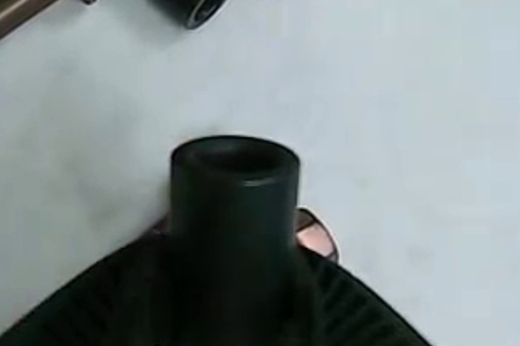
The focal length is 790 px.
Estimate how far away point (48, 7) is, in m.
0.20
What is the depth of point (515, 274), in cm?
19.1
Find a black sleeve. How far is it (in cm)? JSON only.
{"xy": [232, 264], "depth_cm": 12.6}
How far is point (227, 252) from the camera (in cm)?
12.5
